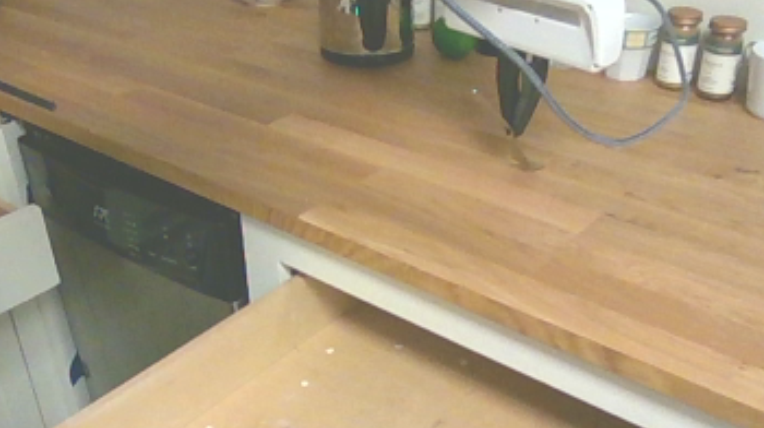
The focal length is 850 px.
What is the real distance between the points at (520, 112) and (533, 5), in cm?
11.4
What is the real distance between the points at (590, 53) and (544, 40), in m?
0.052
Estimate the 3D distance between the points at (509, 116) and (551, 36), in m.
0.110
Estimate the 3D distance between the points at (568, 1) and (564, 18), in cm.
2.0
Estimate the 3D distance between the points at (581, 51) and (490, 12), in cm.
11.2
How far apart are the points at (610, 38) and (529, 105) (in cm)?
12.6
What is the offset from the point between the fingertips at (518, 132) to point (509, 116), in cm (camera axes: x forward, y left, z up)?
-1.4, 1.2, 1.4
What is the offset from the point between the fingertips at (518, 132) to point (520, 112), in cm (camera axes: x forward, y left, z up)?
-2.8, 0.3, 1.6
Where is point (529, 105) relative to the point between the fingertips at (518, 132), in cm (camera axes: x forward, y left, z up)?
-3.1, -0.6, 2.3
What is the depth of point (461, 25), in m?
0.885
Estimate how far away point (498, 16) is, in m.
0.845
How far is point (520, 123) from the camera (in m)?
0.888
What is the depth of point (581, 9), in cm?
77.3
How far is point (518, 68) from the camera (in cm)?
86.2
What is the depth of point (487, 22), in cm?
85.8
